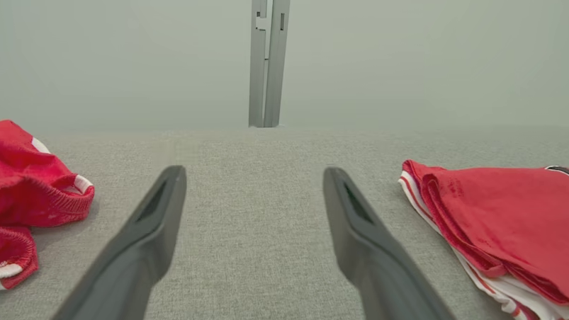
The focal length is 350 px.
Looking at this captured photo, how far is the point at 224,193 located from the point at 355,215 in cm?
27.0

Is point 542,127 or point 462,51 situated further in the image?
point 462,51

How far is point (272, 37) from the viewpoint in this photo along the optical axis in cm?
76.9

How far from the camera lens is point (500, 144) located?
1.762 feet

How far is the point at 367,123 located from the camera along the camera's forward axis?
929 mm

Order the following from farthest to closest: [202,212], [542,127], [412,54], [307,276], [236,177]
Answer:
[412,54] > [542,127] > [236,177] > [202,212] > [307,276]

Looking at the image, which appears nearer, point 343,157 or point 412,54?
point 343,157

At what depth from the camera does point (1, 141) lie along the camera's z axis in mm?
304

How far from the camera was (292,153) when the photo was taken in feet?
1.462

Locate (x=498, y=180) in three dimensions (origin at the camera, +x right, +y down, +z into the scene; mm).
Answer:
(193, 18, 333)

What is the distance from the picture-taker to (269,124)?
855 mm

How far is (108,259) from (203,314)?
0.618 ft

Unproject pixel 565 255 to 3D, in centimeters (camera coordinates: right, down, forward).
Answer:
(21.5, 7.4, 28.3)

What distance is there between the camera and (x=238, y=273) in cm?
26.5

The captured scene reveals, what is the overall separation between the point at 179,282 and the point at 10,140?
0.232 meters

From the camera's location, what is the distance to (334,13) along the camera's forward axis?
0.776m

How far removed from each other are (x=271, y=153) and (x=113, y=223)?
20.7cm

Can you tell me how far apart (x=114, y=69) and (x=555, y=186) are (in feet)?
2.487

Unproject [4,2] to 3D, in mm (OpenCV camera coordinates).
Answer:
(-551, -314, 606)

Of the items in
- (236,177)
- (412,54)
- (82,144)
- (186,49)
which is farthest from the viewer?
(412,54)

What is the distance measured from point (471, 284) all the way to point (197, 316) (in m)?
0.211

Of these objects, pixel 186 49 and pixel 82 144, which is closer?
pixel 82 144

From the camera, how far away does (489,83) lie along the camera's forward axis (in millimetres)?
954
